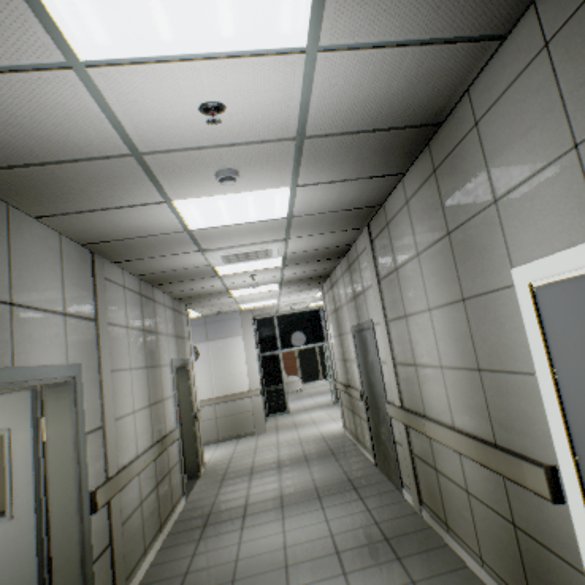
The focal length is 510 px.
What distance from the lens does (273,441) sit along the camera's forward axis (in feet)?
41.7

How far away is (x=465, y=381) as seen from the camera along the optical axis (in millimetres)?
3768

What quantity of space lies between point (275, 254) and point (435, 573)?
3.93 m

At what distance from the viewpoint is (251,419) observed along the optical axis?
47.2 feet

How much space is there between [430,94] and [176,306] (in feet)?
26.4

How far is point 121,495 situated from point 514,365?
4269 mm

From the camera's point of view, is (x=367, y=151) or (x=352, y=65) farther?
(x=367, y=151)

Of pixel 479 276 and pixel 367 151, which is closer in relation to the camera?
pixel 479 276

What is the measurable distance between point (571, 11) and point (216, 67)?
1554mm

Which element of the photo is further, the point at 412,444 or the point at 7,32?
the point at 412,444

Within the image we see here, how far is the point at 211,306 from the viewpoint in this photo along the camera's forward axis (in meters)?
12.3

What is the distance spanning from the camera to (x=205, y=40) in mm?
2069

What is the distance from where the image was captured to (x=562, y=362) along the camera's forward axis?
7.77 ft

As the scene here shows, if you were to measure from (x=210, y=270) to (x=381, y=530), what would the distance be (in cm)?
399

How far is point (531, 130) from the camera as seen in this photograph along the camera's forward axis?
7.36ft

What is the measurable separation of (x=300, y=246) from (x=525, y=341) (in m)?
4.33

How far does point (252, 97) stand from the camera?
260 centimetres

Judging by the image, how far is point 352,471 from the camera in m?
8.30

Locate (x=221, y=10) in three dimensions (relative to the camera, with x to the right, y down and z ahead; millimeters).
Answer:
(-274, -1097, 1886)

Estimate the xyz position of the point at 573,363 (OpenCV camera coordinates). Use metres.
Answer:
(1.31, 0.33, 2.28)

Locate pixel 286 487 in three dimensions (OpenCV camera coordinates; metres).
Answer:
(-0.03, 2.88, 8.25)

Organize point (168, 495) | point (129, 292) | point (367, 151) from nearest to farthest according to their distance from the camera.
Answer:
point (367, 151), point (129, 292), point (168, 495)

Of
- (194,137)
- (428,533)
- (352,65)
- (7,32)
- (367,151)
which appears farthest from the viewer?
(428,533)
